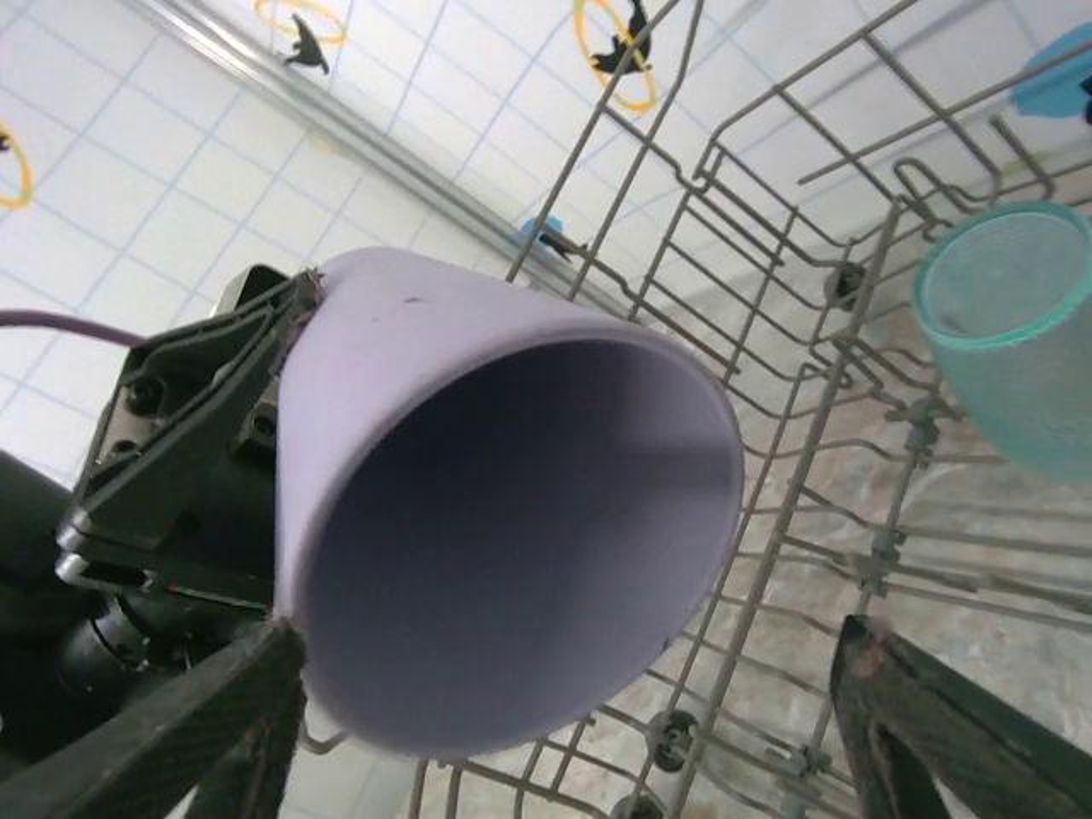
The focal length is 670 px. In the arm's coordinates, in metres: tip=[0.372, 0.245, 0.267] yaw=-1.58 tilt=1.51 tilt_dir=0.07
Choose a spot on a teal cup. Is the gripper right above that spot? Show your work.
Teal cup: at (1016, 335)
Spot straight below the gripper: below the picture
Gap right in the picture ≈ 0.077 m
Gap up in the picture ≈ 0.122 m
Picture right, in the arm's axes = (cos(yaw), sin(yaw)) = (cos(-1.58), sin(-1.58)) = (-0.009, -1.000)
Picture up, in the arm's axes = (-sin(yaw), cos(yaw)) = (1.000, -0.009)
Move = gap right * picture right + gap up * picture up = 0.077 * (-0.009, -1.000) + 0.122 * (1.000, -0.009) = (0.121, -0.078) m
Target = tip + move = (0.372, 0.245) + (0.121, -0.078) = (0.493, 0.167) m
Length of the move = sqrt(0.121^2 + (-0.078)^2) = 0.144 m
Lined up (within 0.02 m)? 0.144 >= 0.02, so no
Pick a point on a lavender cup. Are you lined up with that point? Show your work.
Lavender cup: at (514, 545)
Spot straight below the gripper: below the picture
Gap right in the picture ≈ -0.037 m
Gap up in the picture ≈ 0.063 m
Picture right, in the arm's axes = (cos(yaw), sin(yaw)) = (cos(-1.58), sin(-1.58)) = (-0.009, -1.000)
Picture up, in the arm's axes = (-sin(yaw), cos(yaw)) = (1.000, -0.009)
Move = gap right * picture right + gap up * picture up = -0.037 * (-0.009, -1.000) + 0.063 * (1.000, -0.009) = (0.063, 0.036) m
Target = tip + move = (0.372, 0.245) + (0.063, 0.036) = (0.435, 0.281) m
Length of the move = sqrt(0.063^2 + 0.036^2) = 0.073 m
Lined up (within 0.02 m)? 0.073 >= 0.02, so no
